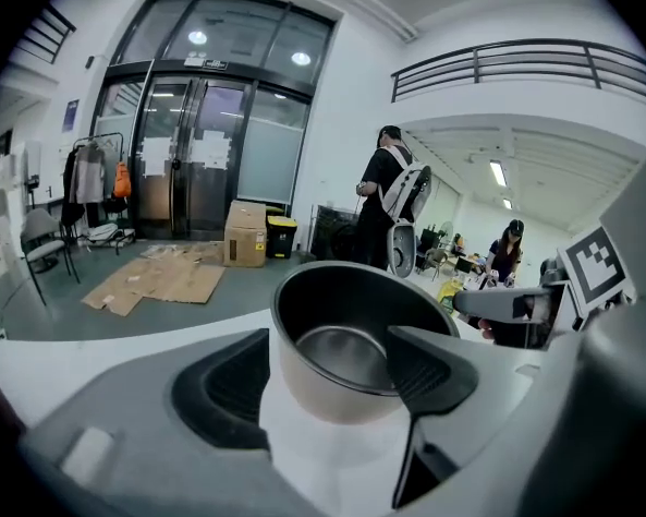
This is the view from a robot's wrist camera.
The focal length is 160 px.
The image puts pixel (247, 154) at a depth of 2.04 m.
The distance of pixel (306, 181) from pixel (247, 154) is about 0.98 m.
The actual distance between pixel (301, 200) and pixel (309, 202) is close to 0.15 m.
The distance from the camera to pixel (229, 176) is 2.06 m.
Along the camera's viewing axis, pixel (309, 202) is 2.48 m out.
The estimated depth of pixel (306, 181) from the camera is 2.32 m.
From the lens, pixel (301, 200) is about 2.41 m away.
